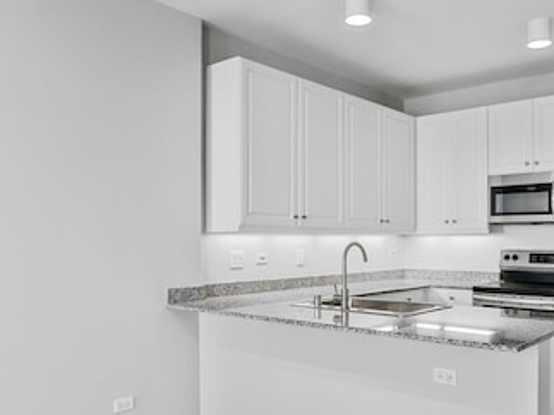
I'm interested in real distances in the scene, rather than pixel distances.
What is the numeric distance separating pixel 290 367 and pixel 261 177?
1.23 m

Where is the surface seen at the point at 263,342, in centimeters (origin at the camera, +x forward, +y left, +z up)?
(326, 7, -77)

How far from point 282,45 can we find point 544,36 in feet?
5.84

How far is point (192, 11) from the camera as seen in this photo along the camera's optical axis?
3.63m

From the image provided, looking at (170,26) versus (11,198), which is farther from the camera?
(170,26)

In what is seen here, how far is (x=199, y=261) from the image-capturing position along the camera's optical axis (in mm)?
3688

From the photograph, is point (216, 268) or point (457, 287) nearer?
point (216, 268)

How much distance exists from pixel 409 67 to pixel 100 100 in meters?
2.52

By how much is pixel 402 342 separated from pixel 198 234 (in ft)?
5.17

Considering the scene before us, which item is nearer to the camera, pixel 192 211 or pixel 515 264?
pixel 192 211

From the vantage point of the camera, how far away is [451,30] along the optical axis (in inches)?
148

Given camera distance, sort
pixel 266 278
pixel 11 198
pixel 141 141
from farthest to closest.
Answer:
pixel 266 278
pixel 141 141
pixel 11 198

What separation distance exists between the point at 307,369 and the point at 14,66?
6.84 feet

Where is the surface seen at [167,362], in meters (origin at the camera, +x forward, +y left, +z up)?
(3.48, 0.65, -0.94)

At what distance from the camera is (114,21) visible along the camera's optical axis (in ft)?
10.9

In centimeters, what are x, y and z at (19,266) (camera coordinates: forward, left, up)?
(291, 123, -29)

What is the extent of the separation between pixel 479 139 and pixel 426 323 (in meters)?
2.62

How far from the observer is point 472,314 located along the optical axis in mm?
2840

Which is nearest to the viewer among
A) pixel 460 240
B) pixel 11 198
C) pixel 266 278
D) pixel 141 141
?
pixel 11 198

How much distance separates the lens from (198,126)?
3.69 meters

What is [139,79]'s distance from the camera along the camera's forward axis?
3.42 meters

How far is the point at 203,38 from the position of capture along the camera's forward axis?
3.93 meters

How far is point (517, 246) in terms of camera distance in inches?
187
